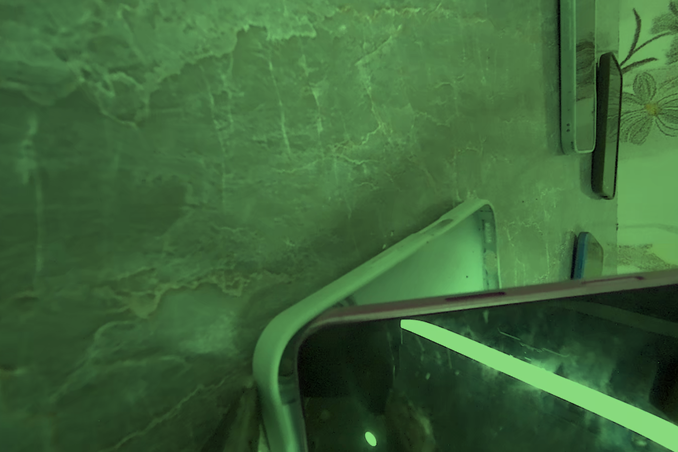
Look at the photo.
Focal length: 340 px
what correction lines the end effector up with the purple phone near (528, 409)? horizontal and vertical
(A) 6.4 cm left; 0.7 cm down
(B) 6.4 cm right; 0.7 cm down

B

